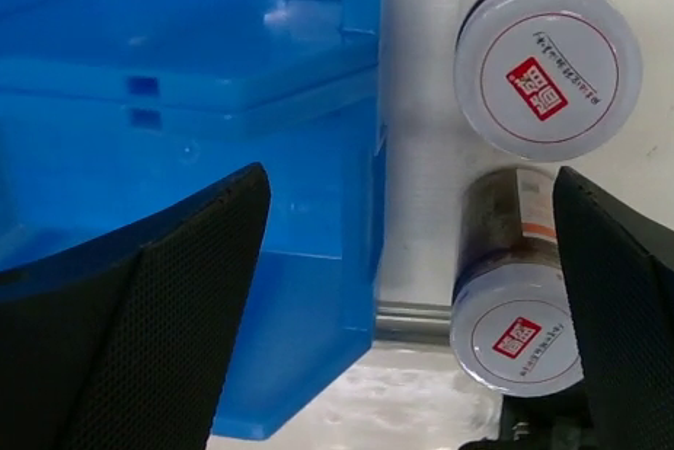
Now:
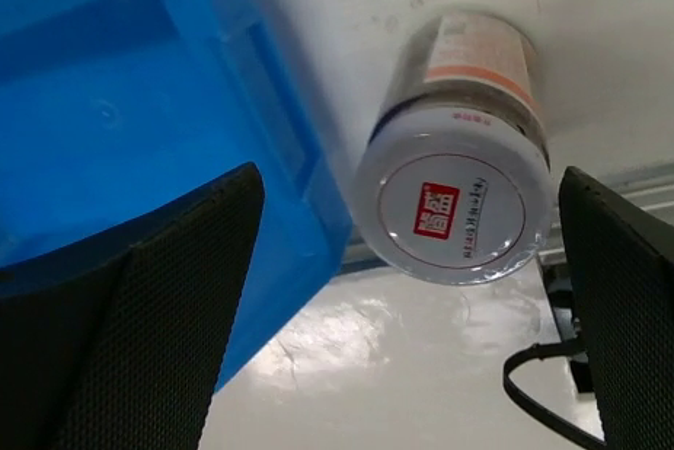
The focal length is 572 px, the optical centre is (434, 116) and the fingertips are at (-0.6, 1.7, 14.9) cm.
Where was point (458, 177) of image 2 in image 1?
[544, 318]
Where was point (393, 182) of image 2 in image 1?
[494, 313]
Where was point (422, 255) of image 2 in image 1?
[489, 366]
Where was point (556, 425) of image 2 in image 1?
out of view
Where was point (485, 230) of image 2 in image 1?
[545, 359]
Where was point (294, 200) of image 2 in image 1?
[363, 284]
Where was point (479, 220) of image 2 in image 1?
[544, 351]
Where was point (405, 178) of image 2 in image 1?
[505, 311]
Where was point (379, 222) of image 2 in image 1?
[470, 339]
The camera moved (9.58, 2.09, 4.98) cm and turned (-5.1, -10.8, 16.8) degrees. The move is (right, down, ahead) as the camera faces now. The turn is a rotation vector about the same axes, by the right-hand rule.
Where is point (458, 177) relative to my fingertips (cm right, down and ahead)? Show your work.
Same point in image 1: (544, 318)
Lens distortion: small
With the camera's turn undone = (544, 318) rotated by (5.1, 10.8, -16.8) degrees = (706, 216)
Shift in x = 706 - 458 = 248 px
Pixels from centre = 706 - 434 = 272 px
Depth = (focal length * move right - pixels from centre * move ahead) / shift = (572 * 9.58 - 272 * 4.98) / 248 = (5479.76 - 1354.56) / 248 = 4125.2 / 248 = 16.6 cm
Right of the camera = (x - centre x) * depth / focal length = (458 - 434) * 16.6 / 572 = 0.7 cm
Down from the camera = (y - centre y) * depth / focal length = (177 - 116) * 16.6 / 572 = 1.8 cm
Offset = (right, down, depth) - fingertips = (0.7, 1.8, 16.6) - (-0.6, 1.7, 14.9) = (1.3, 0.1, 1.7) cm
Would the fingertips close on that exact spot? maybe
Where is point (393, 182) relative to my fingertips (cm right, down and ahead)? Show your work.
Same point in image 1: (494, 313)
Lens distortion: small
With the camera's turn undone = (494, 313) rotated by (5.1, 10.8, -16.8) degrees = (651, 224)
Shift in x = 651 - 393 = 258 px
Pixels from centre = 651 - 434 = 217 px
Depth = (focal length * move right - pixels from centre * move ahead) / shift = (572 * 9.58 - 217 * 4.98) / 258 = (5479.76 - 1080.66) / 258 = 4399.1 / 258 = 17.1 cm
Right of the camera = (x - centre x) * depth / focal length = (393 - 434) * 17.1 / 572 = -1.2 cm
Down from the camera = (y - centre y) * depth / focal length = (182 - 116) * 17.1 / 572 = 2.0 cm
Offset = (right, down, depth) - fingertips = (-1.2, 2.0, 17.1) - (-0.6, 1.7, 14.9) = (-0.6, 0.3, 2.2) cm
Would the fingertips close on that exact spot? no
